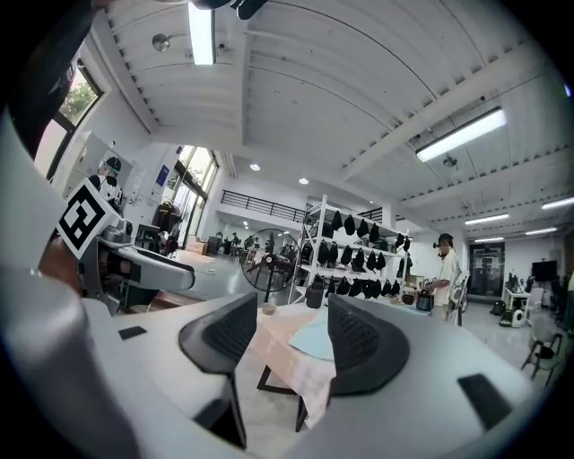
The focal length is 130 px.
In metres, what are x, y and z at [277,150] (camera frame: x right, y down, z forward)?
(-0.219, -1.352, 2.182)

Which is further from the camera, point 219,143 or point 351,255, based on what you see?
point 219,143

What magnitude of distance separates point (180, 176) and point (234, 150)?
292.2 centimetres

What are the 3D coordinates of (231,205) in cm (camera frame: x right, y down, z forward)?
(-266.2, -96.8, 584.8)

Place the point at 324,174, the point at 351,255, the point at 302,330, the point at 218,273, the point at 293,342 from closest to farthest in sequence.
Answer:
the point at 293,342 < the point at 302,330 < the point at 351,255 < the point at 324,174 < the point at 218,273

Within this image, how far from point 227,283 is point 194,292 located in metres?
0.888

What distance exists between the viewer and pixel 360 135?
160.6 cm

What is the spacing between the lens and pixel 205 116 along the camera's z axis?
1548 mm

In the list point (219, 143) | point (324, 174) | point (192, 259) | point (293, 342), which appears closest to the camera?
point (293, 342)

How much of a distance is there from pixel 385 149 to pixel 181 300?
11.544 ft

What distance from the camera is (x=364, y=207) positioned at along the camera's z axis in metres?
5.868

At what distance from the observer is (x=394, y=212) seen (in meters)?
2.843

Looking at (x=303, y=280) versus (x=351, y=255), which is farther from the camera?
(x=303, y=280)

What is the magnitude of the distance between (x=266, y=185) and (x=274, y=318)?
20.335 feet

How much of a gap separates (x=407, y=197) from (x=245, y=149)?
3.801 m

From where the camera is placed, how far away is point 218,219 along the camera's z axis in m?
5.687

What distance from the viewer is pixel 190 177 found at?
3946mm

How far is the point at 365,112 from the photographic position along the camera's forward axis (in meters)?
1.226

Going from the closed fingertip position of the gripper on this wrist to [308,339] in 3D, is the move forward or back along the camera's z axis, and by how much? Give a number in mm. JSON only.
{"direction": "forward", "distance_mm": 492}

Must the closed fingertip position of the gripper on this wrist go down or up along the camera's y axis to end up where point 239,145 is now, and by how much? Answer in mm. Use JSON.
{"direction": "up", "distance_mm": 1420}

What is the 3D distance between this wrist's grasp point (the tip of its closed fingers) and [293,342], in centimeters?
69.6

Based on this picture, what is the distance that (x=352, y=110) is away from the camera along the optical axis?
1.259 metres

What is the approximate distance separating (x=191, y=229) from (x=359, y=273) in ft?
19.619

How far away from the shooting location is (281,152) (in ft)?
7.218

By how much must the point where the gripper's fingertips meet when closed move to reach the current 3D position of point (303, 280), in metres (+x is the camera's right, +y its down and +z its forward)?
(0.232, 0.833, 2.039)

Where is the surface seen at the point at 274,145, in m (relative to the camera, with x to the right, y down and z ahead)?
(-0.268, -1.441, 2.173)
